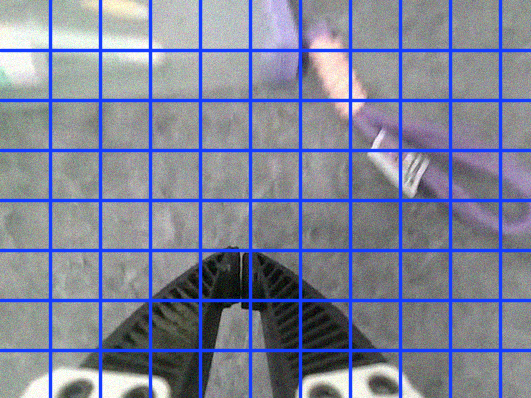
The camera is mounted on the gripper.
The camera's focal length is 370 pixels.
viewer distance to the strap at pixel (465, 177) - 18.3 cm
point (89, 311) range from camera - 15.7 cm
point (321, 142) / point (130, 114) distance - 9.3 cm
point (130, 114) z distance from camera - 18.0 cm
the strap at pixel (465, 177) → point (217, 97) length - 12.7 cm
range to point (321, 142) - 18.3 cm
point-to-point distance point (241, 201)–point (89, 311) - 7.8 cm
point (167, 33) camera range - 19.4 cm
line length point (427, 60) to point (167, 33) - 13.7 cm
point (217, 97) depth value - 18.6 cm
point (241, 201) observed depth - 17.3 cm
